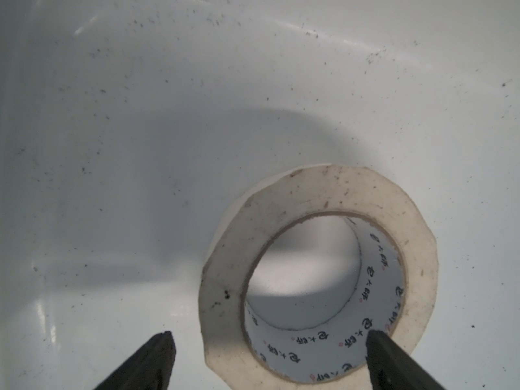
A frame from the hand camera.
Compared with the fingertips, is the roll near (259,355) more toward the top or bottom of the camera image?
Bottom.

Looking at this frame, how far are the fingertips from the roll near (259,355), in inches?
About 0.5 in.

